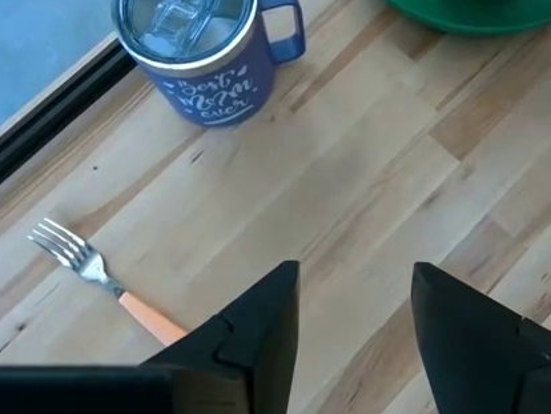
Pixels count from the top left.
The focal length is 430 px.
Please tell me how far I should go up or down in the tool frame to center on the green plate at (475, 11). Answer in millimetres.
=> 91 millimetres up.
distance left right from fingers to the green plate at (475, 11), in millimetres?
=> 129 millimetres right.
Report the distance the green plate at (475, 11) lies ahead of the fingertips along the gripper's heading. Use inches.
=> Approximately 13.3 inches.
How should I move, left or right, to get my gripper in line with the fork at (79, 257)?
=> Left.
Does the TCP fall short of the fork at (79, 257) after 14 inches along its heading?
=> No.
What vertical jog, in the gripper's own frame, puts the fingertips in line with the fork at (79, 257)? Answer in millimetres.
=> 107 millimetres down.
